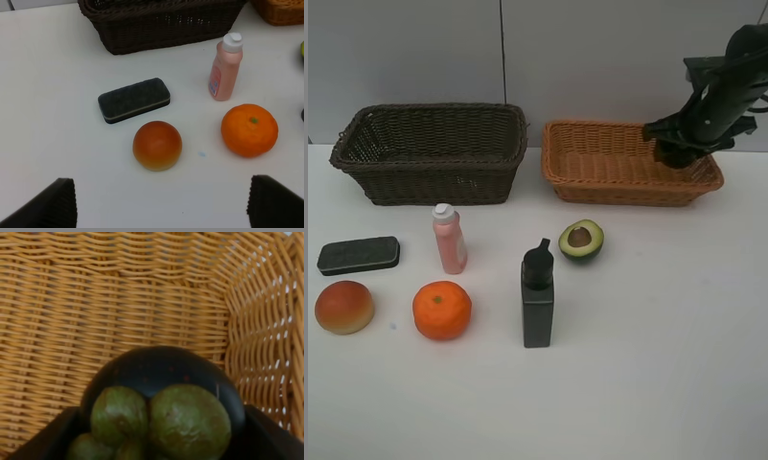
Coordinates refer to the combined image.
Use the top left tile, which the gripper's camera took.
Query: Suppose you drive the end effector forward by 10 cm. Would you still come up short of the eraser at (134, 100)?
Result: yes
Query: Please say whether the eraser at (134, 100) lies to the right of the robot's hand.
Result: no
